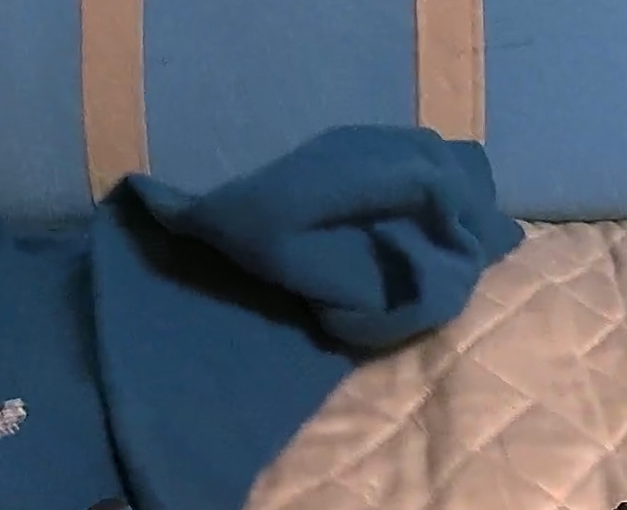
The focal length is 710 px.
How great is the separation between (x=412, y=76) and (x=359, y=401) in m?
0.226

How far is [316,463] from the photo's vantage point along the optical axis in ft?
1.019

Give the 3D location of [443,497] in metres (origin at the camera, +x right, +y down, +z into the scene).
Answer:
(0.054, 0.100, 0.289)

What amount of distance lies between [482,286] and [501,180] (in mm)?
100

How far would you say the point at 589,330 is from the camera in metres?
0.378

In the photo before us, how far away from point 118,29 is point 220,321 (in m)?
0.229

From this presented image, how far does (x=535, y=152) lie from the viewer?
0.468m

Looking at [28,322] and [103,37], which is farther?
[103,37]

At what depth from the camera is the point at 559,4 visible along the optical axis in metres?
0.440

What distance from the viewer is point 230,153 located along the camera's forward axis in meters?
0.491

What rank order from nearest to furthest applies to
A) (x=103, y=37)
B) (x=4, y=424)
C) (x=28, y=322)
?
(x=4, y=424)
(x=28, y=322)
(x=103, y=37)

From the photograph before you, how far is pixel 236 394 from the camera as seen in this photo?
1.142 feet

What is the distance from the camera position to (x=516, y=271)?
42.5 cm

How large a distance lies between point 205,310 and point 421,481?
0.501 feet

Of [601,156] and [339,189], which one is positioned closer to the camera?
[339,189]

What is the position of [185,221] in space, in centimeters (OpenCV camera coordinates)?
(-6.5, -1.7, 36.7)

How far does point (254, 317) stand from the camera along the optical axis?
385mm
